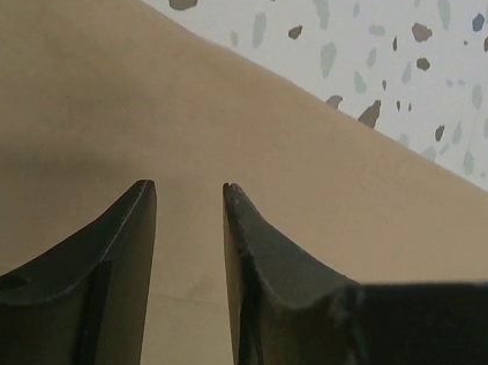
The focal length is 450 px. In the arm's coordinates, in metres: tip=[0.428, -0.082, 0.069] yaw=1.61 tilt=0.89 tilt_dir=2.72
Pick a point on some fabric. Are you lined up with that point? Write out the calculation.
Fabric: at (22, 90)
Going straight down, the gripper lands at: (129, 165)
Error right in the picture ≈ -0.043 m
Error up in the picture ≈ 0.033 m
Picture right, in the arm's axes = (cos(yaw), sin(yaw)) = (cos(1.61), sin(1.61)) = (-0.039, 0.999)
Picture up, in the arm's axes = (-sin(yaw), cos(yaw)) = (-0.999, -0.039)
Move = error right · picture right + error up · picture up = -0.043 · (-0.039, 0.999) + 0.033 · (-0.999, -0.039) = (-0.031, -0.044) m
New position = tip + move = (0.428, -0.082) + (-0.031, -0.044) = (0.397, -0.126) m
Distance to move = √((-0.031)² + (-0.044)²) = 0.054 m
Lined up (within 0.02 m)? 0.054 ≥ 0.02, so no
